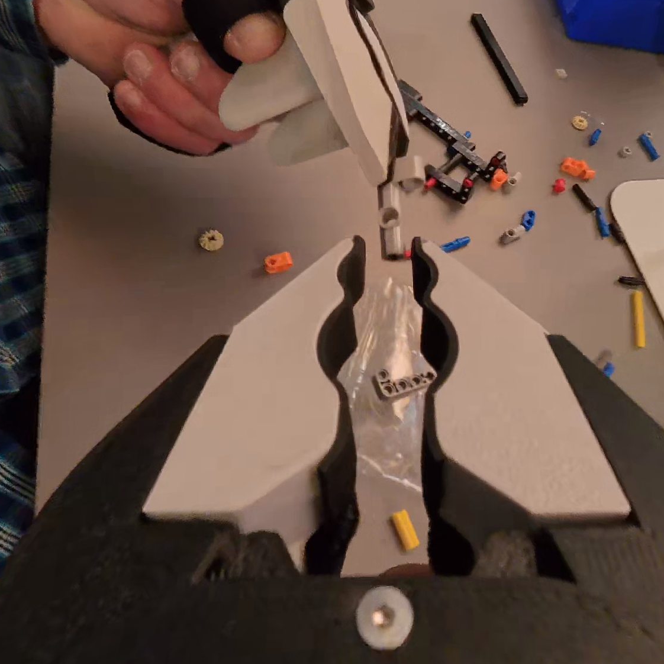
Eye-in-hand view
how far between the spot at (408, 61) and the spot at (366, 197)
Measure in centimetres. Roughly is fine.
About 14 centimetres apart.
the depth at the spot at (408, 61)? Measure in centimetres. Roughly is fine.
Roughly 36 centimetres from the viewpoint.
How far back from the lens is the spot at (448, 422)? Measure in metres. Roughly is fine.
About 0.08 metres.
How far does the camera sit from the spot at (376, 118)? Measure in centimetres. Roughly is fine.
14 centimetres, roughly.
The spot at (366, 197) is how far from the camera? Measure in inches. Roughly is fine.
Somewhere near 12 inches.
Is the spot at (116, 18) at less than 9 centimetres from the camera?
no
